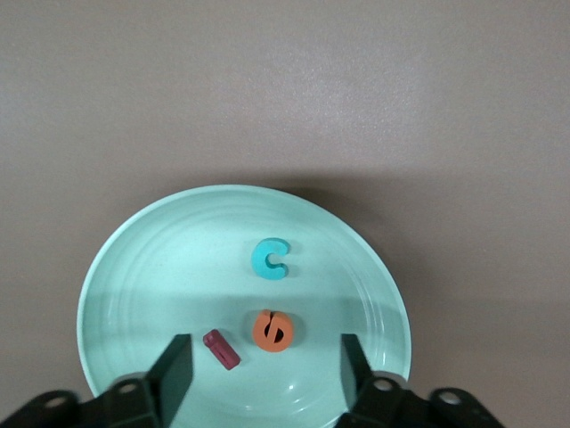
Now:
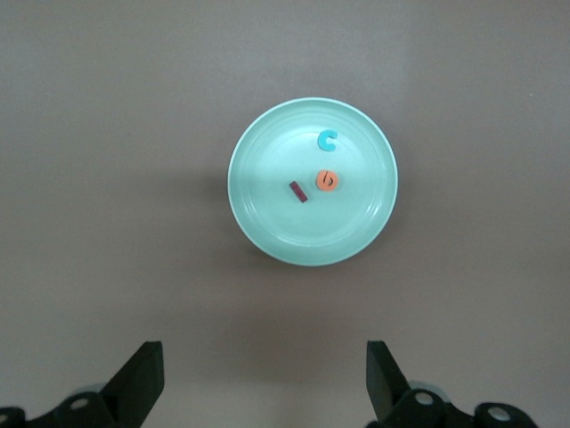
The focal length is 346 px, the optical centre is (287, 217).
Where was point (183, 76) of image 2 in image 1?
[5, 140]
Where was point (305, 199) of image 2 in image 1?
[232, 363]
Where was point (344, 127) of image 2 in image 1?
[301, 234]
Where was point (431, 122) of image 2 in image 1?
[476, 222]
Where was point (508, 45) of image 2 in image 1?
out of view
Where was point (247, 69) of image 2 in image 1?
[117, 126]
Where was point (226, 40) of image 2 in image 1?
[77, 75]
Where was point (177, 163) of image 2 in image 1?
[8, 289]
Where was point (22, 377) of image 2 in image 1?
out of view
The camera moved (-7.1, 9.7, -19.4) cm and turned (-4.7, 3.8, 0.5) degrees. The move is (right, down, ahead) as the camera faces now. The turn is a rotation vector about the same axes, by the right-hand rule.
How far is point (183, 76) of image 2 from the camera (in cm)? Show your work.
Match in image 1: (5, 140)
Lens distortion: small
Without the rotation = (5, 140) rotated by (4.7, -3.8, -0.5) degrees = (-43, 107)
Shift in x = -43 - 183 = -226 px
Pixels from centre = -43 - 287 = -330 px
Depth = (focal length * move right - pixels from centre * move ahead) / shift = (346 * (-7.1) - (-330) * (-19.4)) / (-226) = (-2456.6 - 6402) / (-226) = -8858.6 / (-226) = 39.2 cm
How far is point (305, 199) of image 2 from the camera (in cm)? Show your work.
Match in image 1: (232, 363)
Lens distortion: small
Without the rotation = (232, 363) rotated by (4.7, -3.8, -0.5) degrees = (211, 333)
Shift in y = 333 - 199 = 134 px
Pixels from centre = 333 - 217 = 116 px
Depth = (focal length * move down - pixels from centre * move ahead) / shift = (346 * 9.7 - 116 * (-19.4)) / 134 = (3356.2 - (-2250.4)) / 134 = 5606.6 / 134 = 41.8 cm
